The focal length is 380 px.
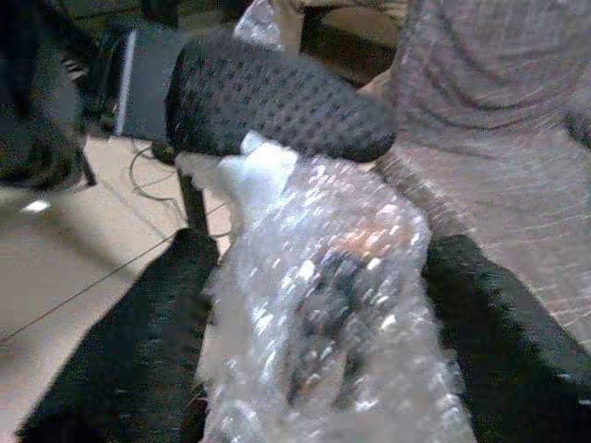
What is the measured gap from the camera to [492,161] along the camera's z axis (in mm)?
629

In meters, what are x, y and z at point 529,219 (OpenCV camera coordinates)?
(0.330, 0.004, 0.527)

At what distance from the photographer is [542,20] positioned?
0.605 m

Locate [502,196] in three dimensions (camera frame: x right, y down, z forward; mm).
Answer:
(311, -31, 561)

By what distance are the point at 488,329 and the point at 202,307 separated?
0.180 ft

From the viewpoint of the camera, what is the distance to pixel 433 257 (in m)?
0.088

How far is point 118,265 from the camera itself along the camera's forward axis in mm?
892

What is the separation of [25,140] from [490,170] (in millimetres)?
652

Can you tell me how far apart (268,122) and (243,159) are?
0.012 meters

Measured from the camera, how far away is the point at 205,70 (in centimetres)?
10.8

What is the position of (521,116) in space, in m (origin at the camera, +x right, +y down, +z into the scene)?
(0.418, -0.185, 0.692)

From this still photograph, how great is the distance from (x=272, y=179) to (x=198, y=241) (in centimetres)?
2.4

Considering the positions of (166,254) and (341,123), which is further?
(341,123)

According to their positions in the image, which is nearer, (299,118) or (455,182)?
(299,118)

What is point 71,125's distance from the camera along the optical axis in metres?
0.091

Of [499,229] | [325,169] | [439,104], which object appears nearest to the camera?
[325,169]

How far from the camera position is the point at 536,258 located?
0.472 metres

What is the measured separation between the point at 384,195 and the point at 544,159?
0.695 meters

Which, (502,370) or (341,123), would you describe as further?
(341,123)

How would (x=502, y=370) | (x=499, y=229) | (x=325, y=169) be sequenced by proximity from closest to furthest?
(x=502, y=370) < (x=325, y=169) < (x=499, y=229)

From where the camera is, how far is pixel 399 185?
605mm

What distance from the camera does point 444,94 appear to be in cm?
62.0
